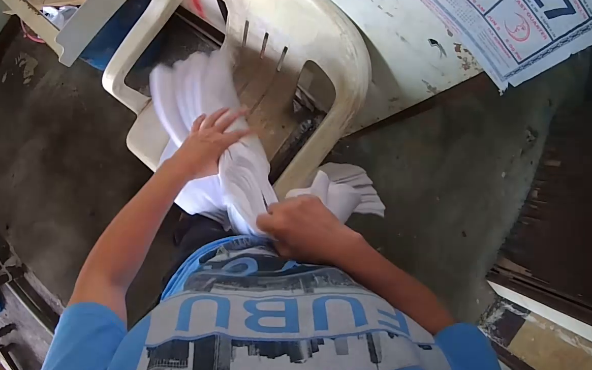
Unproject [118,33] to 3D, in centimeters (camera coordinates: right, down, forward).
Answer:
(-56.7, -50.6, 82.1)

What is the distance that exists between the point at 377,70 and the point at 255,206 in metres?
0.440

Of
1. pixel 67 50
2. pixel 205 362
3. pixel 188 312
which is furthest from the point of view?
pixel 67 50

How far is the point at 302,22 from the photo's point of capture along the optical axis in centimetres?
59.1

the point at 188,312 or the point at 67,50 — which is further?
the point at 67,50

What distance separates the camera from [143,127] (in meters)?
0.818

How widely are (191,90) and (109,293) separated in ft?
1.673

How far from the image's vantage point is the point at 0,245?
1.108m

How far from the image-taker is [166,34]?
4.083 feet

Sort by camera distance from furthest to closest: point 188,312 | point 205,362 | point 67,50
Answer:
point 67,50
point 188,312
point 205,362

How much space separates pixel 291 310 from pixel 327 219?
14.6 centimetres

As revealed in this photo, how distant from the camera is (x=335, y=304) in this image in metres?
0.264

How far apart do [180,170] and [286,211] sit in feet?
0.563

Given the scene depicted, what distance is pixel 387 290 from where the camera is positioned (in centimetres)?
35.3

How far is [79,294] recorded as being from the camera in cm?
26.6

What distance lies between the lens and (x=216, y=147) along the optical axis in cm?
49.3

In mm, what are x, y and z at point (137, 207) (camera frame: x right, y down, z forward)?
(-207, 31, 374)

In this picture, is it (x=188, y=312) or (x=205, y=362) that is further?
(x=188, y=312)

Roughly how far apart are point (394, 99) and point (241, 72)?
1.470 ft

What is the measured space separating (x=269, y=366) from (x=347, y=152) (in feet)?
3.899

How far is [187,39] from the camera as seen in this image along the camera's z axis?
1.220 metres

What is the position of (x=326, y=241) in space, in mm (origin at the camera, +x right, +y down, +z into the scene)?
(37, 65, 360)
